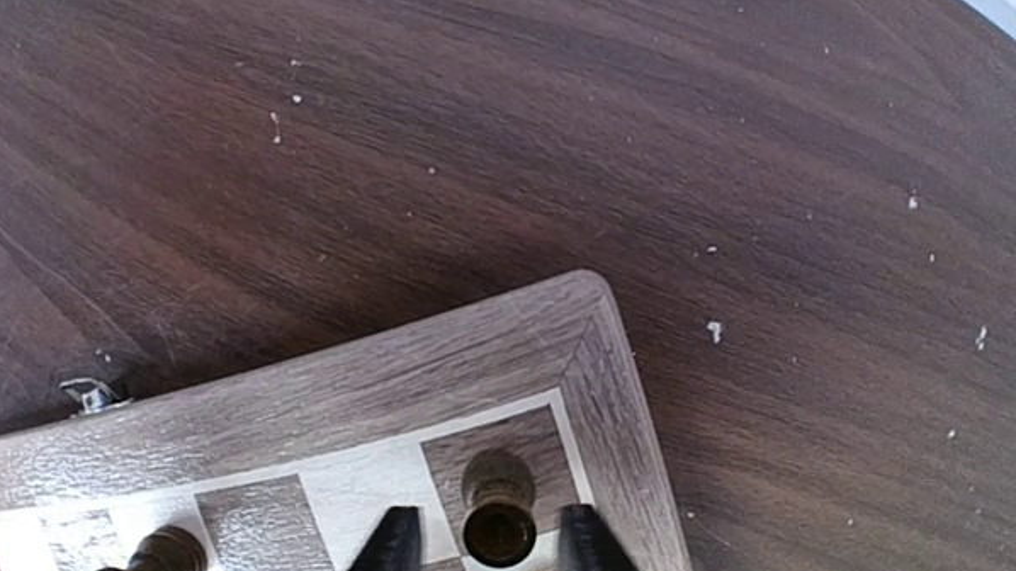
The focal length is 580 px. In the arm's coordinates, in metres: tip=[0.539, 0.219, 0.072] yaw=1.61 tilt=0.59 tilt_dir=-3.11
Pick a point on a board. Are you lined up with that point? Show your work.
Board: at (281, 459)
Where the gripper would land: (489, 530)
Offset right in the image ≈ -0.049 m
Offset up in the image ≈ 0.005 m
Image right, in the arm's axes = (cos(yaw), sin(yaw)) = (cos(1.61), sin(1.61)) = (-0.039, 0.999)
Image up, in the arm's axes = (-sin(yaw), cos(yaw)) = (-0.999, -0.039)
Move = offset right * image right + offset up * image up = -0.049 * (-0.039, 0.999) + 0.005 * (-0.999, -0.039) = (-0.003, -0.049) m
Goal = tip + move = (0.539, 0.219) + (-0.003, -0.049) = (0.536, 0.170) m
Length of the move = sqrt((-0.003)^2 + (-0.049)^2) = 0.049 m
Lined up (within 0.02 m)? 0.049 >= 0.02, so no
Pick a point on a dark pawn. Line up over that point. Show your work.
Dark pawn: at (169, 561)
Where the gripper would land: (489, 530)
Offset right in the image ≈ -0.076 m
Offset up in the image ≈ -0.021 m
Image right, in the arm's axes = (cos(yaw), sin(yaw)) = (cos(1.61), sin(1.61)) = (-0.039, 0.999)
Image up, in the arm's axes = (-sin(yaw), cos(yaw)) = (-0.999, -0.039)
Move = offset right * image right + offset up * image up = -0.076 * (-0.039, 0.999) + (-0.021) * (-0.999, -0.039) = (0.024, -0.075) m
Goal = tip + move = (0.539, 0.219) + (0.024, -0.075) = (0.563, 0.144) m
Length of the move = sqrt(0.024^2 + (-0.075)^2) = 0.079 m
Lined up to begin with (within 0.02 m)? 0.079 >= 0.02, so no
